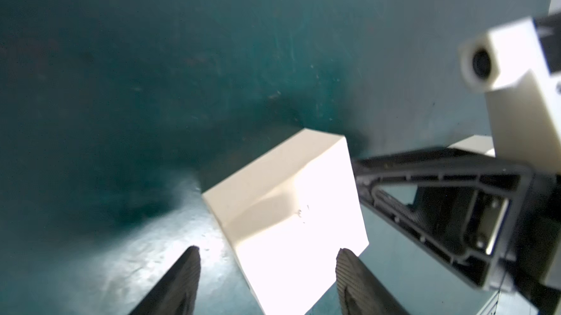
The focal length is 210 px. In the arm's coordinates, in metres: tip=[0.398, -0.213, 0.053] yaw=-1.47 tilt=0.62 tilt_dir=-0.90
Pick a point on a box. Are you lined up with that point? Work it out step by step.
Box: at (290, 207)
Where the gripper would land if lowered straight down: (265, 257)
Gap right in the image ≈ 0.015 m
Gap up in the image ≈ 0.019 m
Image right, in the arm's axes = (cos(yaw), sin(yaw)) = (cos(-1.47), sin(-1.47)) = (0.101, -0.995)
Image up, in the arm's axes = (-sin(yaw), cos(yaw)) = (0.995, 0.101)
Move = gap right × image right + gap up × image up = 0.015 × (0.101, -0.995) + 0.019 × (0.995, 0.101) = (0.020, -0.013) m
Target = tip + move = (0.398, -0.213) + (0.020, -0.013) = (0.418, -0.226) m
Length of the move = √(0.020² + (-0.013)²) = 0.024 m
Lined up (within 0.02 m)? 0.024 ≥ 0.02, so no
